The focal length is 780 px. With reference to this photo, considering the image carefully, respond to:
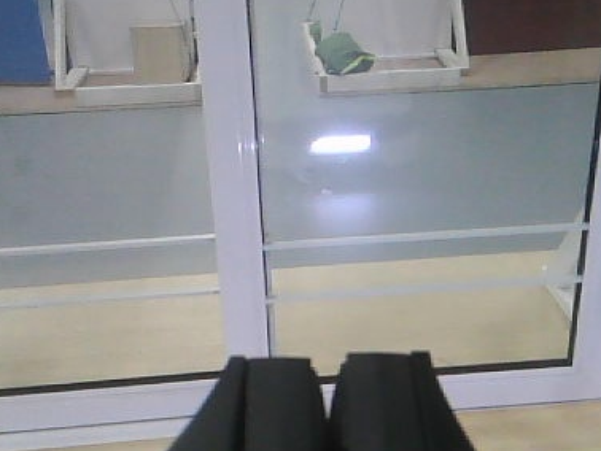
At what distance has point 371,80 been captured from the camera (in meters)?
1.22

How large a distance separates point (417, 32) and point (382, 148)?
0.630 feet

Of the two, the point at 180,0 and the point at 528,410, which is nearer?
the point at 180,0

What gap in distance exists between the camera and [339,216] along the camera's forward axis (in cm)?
131.1

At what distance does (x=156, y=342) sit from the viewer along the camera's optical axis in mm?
1429

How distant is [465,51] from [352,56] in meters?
0.18

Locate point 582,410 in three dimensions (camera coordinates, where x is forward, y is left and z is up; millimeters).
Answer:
(1466, -527, -347)

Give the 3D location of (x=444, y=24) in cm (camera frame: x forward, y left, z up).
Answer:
(118.5, -21.9, 30.7)

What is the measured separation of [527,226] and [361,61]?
413 mm

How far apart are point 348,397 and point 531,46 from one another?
1200 mm

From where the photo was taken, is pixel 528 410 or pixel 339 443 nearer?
pixel 339 443

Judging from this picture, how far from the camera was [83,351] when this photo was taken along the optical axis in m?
1.43

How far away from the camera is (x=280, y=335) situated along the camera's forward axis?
141.1 centimetres

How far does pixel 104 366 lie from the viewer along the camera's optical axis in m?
1.45

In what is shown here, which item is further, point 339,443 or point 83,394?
point 83,394

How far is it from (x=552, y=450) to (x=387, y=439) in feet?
4.60

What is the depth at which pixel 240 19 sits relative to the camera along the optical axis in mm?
1143

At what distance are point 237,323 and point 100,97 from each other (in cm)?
44.1

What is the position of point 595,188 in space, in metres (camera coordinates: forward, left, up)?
(1.303, -0.493, 0.063)

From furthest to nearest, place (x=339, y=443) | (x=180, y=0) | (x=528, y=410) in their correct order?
(x=528, y=410) > (x=180, y=0) > (x=339, y=443)

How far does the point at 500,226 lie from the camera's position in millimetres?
1337

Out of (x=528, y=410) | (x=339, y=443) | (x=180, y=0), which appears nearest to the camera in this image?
(x=339, y=443)

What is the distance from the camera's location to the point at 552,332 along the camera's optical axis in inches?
57.17
